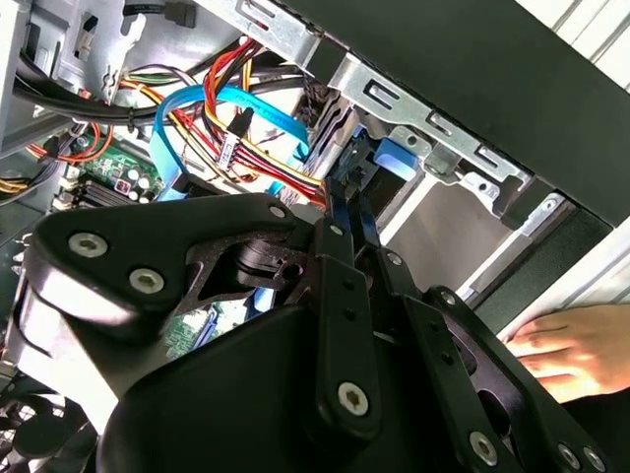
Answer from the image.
(1) Depth to pixel (367,433), please. Answer in a sentence.
Solution: Looking through the camera, pixel (367,433) is about 6.1 cm away.
(2) Depth estimate for pixel (512,37), please. Answer in a sentence.
Solution: Along the camera's viewing axis, pixel (512,37) is 11.8 cm out.
(3) How far does pixel (315,409) sit from pixel (135,251)? Answer in a sentence.
Solution: The estimated distance from pixel (315,409) to pixel (135,251) is 4.4 cm.
(4) For this image, determine the depth of pixel (267,55). Answer in a sentence.
Solution: The camera is separated from pixel (267,55) by 21.6 cm.
(5) Is pixel (135,251) at less than 10 cm from the camera?
Solution: yes
